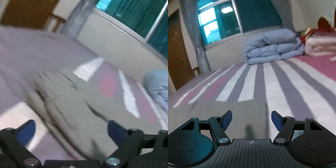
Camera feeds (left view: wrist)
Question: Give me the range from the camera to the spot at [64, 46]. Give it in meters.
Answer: It's roughly 0.673 m from the lens.

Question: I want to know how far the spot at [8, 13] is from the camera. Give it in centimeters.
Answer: Somewhere near 145.6 cm.

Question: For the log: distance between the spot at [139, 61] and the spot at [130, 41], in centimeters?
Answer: 26.7 cm or so.

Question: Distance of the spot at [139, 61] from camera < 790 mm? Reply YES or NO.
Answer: NO

